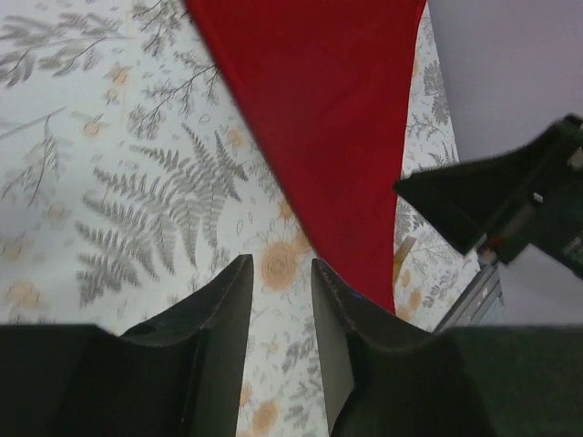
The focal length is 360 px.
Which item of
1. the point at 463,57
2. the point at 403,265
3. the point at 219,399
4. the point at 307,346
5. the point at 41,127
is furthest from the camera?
the point at 463,57

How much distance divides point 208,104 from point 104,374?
0.268 metres

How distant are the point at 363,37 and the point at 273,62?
0.451 ft

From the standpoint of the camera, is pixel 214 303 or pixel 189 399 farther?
pixel 214 303

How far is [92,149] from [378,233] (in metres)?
0.310

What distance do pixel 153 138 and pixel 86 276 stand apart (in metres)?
0.104

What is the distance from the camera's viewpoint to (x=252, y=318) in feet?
1.039

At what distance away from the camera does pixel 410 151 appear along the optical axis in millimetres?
462

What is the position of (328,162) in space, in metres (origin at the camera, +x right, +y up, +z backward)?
(0.045, 0.061, -0.366)

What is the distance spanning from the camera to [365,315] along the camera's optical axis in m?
0.085

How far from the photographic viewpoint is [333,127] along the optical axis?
369mm

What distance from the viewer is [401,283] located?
46.1 centimetres

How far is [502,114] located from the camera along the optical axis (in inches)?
20.00

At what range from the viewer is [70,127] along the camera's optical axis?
0.223m

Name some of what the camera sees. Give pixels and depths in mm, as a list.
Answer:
- napkin [319,127]: 356 mm
- tan strip [401,258]: 457 mm

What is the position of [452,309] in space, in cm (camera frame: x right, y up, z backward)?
(26.2, -13.6, -55.4)

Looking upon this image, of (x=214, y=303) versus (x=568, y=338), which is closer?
(x=568, y=338)

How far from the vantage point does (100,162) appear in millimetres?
235
